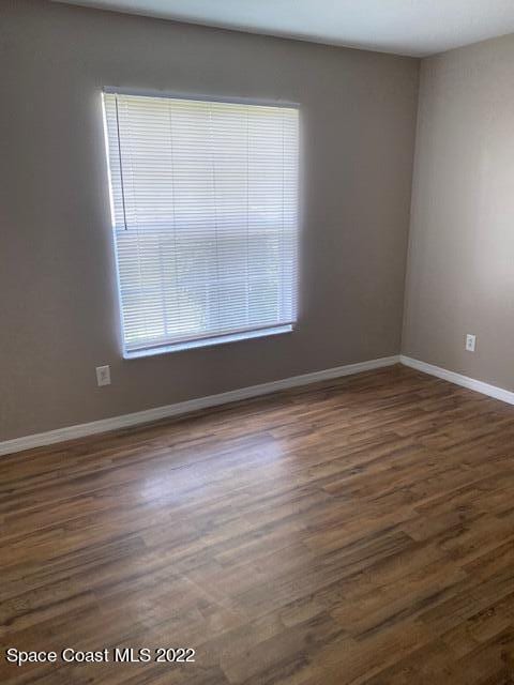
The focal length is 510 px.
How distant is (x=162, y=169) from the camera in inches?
117

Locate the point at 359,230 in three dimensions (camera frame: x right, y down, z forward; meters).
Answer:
(0.77, -0.85, 3.84)

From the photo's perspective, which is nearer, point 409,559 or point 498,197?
point 409,559

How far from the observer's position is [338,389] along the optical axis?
3.81 m

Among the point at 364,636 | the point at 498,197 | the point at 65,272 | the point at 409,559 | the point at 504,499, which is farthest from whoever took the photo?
the point at 498,197

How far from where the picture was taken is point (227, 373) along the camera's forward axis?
11.6ft

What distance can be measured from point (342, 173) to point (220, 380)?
5.63 ft

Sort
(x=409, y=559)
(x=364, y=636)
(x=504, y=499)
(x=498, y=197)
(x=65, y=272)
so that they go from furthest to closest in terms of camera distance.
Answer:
(x=498, y=197), (x=65, y=272), (x=504, y=499), (x=409, y=559), (x=364, y=636)

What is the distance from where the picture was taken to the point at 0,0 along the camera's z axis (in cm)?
243

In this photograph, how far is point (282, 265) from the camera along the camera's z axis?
11.7 ft

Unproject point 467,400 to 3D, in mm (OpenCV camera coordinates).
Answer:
(1477, 410, 3559)

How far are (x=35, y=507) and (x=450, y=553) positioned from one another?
6.13ft

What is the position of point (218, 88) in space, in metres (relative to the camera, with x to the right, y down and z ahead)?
(-0.23, -1.54, 3.06)

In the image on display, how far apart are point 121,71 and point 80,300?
128 centimetres

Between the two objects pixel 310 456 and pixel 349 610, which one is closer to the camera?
pixel 349 610

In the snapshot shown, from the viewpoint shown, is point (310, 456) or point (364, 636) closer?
point (364, 636)

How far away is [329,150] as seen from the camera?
3543 mm

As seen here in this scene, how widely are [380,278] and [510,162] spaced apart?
1203mm

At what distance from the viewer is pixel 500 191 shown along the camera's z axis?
3375mm

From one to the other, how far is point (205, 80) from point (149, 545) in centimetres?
257

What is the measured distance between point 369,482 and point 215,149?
2.14 m

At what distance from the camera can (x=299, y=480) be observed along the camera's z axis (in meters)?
2.60

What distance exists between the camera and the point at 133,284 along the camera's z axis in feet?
10.0
